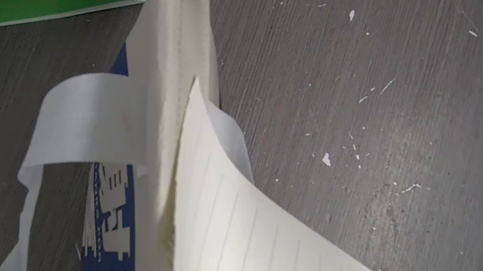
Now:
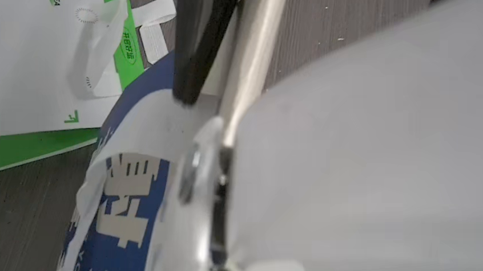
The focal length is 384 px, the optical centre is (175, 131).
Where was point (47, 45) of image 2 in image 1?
out of view
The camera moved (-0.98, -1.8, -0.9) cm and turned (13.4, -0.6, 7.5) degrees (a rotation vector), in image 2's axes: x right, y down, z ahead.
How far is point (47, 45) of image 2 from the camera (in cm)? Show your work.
In image 1: out of view, so can't triangulate
Depth by eye ≈ 39.6 cm
